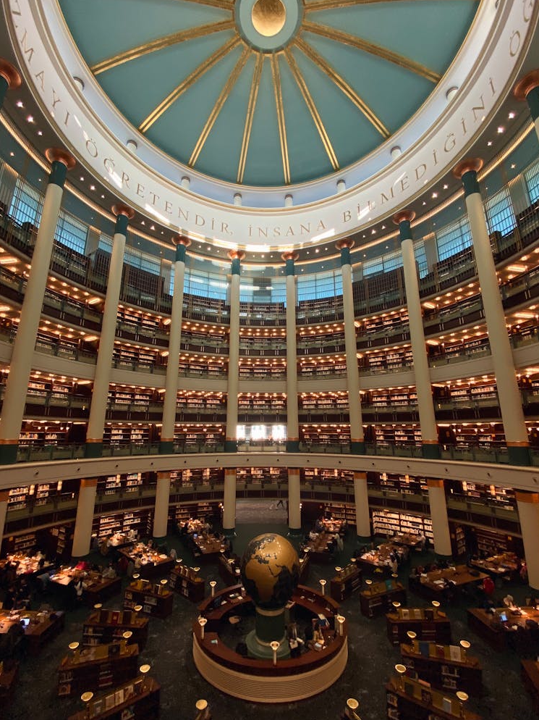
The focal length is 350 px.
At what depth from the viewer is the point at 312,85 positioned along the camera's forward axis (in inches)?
833

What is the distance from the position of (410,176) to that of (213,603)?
22.2 meters

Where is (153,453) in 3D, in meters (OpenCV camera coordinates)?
(-6.71, 5.40, 20.21)

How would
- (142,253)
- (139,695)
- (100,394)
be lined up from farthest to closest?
(142,253) → (100,394) → (139,695)

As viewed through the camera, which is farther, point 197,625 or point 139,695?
point 197,625

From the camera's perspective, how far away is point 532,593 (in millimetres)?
12901

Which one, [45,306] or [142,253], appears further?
[142,253]

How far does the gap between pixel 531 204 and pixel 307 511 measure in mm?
20547

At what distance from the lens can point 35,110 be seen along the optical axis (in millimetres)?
14108

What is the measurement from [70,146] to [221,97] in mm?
10405

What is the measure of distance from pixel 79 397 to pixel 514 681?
64.3ft

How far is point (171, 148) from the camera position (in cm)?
2289

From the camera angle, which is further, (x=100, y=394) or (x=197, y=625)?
(x=100, y=394)

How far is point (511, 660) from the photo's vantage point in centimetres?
954

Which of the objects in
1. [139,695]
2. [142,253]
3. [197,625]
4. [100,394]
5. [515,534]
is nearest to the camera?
[139,695]

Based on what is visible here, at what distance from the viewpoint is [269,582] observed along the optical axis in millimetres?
8918

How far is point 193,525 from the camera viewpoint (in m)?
20.1

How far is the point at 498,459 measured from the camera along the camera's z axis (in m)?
14.5

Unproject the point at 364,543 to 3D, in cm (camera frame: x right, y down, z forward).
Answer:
(524, 1016, 1927)

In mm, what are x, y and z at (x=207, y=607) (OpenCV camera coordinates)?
(-2016, 8002, 11278)

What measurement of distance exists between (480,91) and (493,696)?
20.9 m

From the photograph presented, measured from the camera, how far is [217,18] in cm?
1840

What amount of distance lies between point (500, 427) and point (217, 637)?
15.2m
